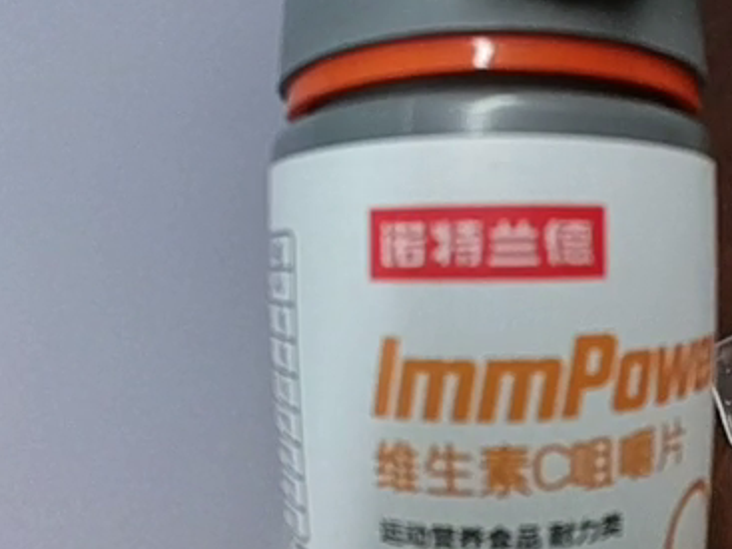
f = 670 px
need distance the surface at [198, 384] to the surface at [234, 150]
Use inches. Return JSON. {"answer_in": 10.1}
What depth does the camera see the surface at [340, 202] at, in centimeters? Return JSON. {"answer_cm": 6.0}
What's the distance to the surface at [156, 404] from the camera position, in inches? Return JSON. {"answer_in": 25.0}
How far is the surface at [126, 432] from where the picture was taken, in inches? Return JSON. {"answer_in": 24.1}
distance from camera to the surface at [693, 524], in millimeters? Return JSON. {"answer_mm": 60}
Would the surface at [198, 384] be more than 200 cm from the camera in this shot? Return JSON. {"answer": false}
